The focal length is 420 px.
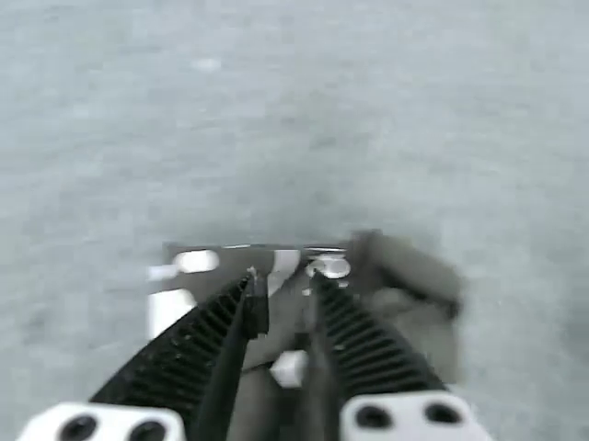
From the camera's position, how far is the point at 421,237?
0.276 meters

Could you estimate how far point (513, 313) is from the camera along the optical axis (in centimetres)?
28.3

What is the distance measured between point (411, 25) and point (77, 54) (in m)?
0.238

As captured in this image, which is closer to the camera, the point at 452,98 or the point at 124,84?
the point at 124,84

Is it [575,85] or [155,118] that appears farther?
[575,85]

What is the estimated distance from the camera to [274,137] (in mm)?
267

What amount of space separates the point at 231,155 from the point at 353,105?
0.097 m

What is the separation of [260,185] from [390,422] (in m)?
0.194

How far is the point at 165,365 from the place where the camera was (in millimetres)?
91

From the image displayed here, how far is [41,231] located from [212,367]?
167 mm

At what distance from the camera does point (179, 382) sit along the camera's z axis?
0.282 ft

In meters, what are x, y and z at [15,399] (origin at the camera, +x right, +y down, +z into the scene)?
(-0.125, 0.085, 0.196)

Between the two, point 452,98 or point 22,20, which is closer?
point 22,20

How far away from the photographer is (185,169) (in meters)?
0.245

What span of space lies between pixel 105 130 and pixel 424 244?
0.685 ft

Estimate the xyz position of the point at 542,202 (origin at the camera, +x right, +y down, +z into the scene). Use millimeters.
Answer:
(196, -11, 316)

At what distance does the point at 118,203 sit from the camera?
23.0cm

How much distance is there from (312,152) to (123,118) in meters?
0.116

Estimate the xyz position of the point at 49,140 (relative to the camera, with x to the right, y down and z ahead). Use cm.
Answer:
(-12.7, -4.2, 22.9)

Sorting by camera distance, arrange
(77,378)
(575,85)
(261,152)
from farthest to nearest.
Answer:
(575,85), (261,152), (77,378)

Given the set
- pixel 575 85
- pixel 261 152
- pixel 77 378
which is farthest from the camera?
pixel 575 85

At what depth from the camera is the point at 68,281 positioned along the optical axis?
21.4 cm

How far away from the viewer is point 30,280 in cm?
21.0
